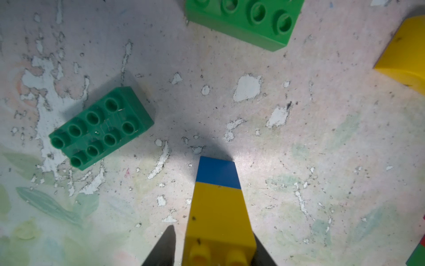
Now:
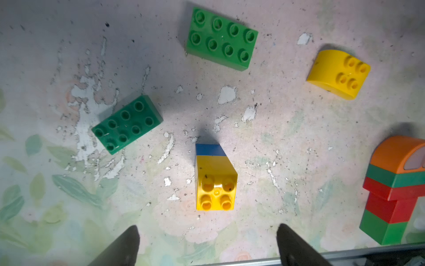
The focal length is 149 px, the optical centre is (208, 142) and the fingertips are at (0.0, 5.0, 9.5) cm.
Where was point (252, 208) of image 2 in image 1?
[269, 236]
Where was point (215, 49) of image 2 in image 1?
[234, 11]
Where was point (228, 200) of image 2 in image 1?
out of view
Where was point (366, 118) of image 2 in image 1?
out of view
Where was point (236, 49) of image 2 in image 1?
[270, 11]
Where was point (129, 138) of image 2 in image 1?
[101, 151]
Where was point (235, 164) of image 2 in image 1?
[252, 183]
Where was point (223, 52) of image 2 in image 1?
[248, 16]
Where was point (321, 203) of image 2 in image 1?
[362, 234]
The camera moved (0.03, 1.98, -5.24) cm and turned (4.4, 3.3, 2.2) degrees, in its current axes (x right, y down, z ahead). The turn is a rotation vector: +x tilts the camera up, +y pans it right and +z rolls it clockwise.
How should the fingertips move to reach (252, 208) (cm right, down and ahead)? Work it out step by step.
In image 1: (269, 236)
Lens distortion: small
With the camera's turn undone = (269, 236) rotated by (-4.4, -3.3, -2.2) degrees = (266, 248)
Disparity in y = 248 - 208 = 40 px
Pixels from centre = 248 - 142 = 106 px
Depth = (focal length · move down - pixels from centre · move ahead) / disparity = (149 · 1.98 - 106 · (-5.24)) / 40 = (295.02 - (-555.44)) / 40 = 850.46 / 40 = 21.3 cm
Right of the camera ≈ 6.3 cm
Down from the camera ≈ 8.8 cm
From the fingertips = (right, down, depth) - fingertips = (6.3, 8.8, 21.3) - (0.0, 5.0, 9.5) = (6.3, 3.8, 11.8) cm
Would closing now pinch that exact spot? no
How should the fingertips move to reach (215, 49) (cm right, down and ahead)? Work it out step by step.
In image 1: (234, 11)
Lens distortion: small, but non-square pixels can throw off triangulation
Depth by eye ≈ 13.9 cm
Right of the camera ≈ 0.7 cm
Down from the camera ≈ -8.1 cm
From the fingertips = (right, down, depth) - fingertips = (0.7, -8.1, 13.9) - (0.0, 5.0, 9.5) = (0.7, -13.1, 4.4) cm
Would closing now pinch that exact spot? no
